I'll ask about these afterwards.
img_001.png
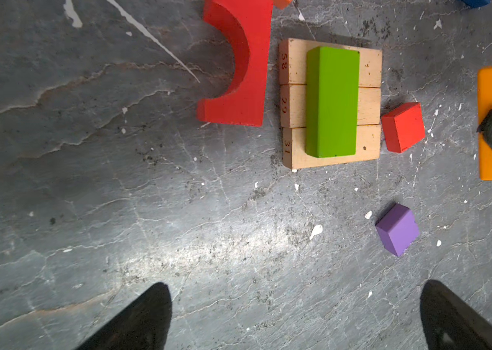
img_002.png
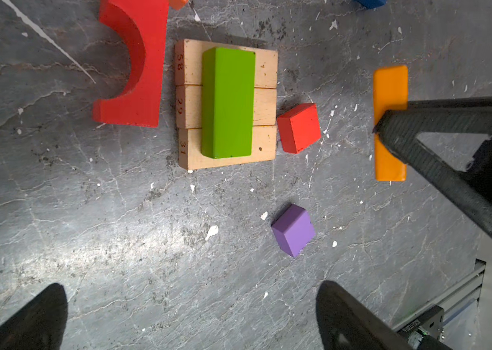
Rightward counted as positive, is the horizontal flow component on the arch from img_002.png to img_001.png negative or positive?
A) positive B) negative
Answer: A
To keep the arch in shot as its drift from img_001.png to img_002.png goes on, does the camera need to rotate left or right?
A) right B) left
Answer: B
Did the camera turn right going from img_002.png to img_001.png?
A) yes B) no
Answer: B
